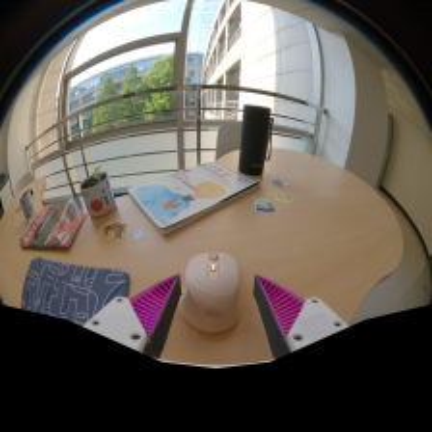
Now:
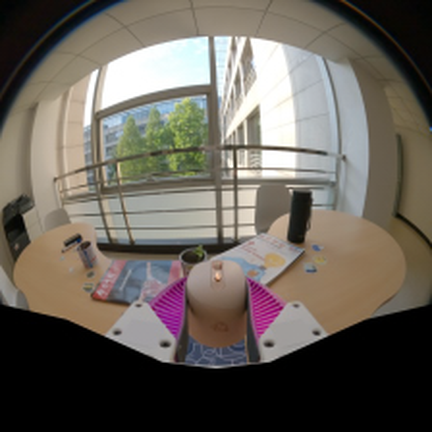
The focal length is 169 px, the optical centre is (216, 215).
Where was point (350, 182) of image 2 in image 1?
[330, 136]
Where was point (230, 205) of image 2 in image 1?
[193, 147]
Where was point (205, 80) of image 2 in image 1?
[177, 28]
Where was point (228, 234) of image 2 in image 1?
hidden
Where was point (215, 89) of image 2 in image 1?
[184, 36]
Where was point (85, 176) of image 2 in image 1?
[52, 135]
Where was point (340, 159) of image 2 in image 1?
[321, 112]
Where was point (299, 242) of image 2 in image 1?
[255, 174]
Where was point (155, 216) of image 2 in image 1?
[115, 164]
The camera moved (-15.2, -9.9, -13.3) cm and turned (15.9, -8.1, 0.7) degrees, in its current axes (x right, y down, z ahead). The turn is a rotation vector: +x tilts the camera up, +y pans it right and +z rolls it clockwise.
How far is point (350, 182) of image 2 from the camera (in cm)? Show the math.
In image 1: (330, 136)
Lens distortion: too large to triangulate
Depth by eye ≈ 150.9 cm
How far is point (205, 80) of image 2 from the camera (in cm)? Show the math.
In image 1: (177, 28)
Lens distortion: too large to triangulate
Depth by eye ≈ 138.2 cm
